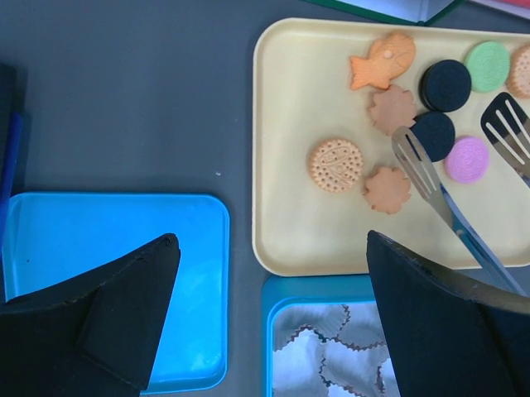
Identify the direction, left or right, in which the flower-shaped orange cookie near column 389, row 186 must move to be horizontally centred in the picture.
Left.
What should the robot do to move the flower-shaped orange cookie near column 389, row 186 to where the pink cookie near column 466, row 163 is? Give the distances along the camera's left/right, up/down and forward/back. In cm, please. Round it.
Right 8 centimetres / up 2 centimetres / forward 1 centimetre.
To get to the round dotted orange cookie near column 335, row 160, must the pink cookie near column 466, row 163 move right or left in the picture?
Left.
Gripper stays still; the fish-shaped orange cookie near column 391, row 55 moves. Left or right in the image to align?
Left.
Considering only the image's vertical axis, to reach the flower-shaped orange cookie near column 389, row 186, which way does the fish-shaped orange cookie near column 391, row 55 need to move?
Down.
